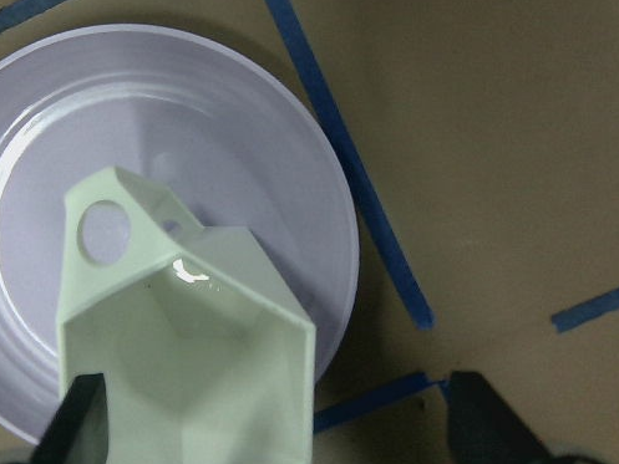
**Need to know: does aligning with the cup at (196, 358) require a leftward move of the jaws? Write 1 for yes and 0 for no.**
1

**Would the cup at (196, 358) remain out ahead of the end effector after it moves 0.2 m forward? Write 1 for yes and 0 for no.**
0

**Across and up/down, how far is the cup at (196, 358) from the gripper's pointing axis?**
left by 0.031 m, down by 0.039 m

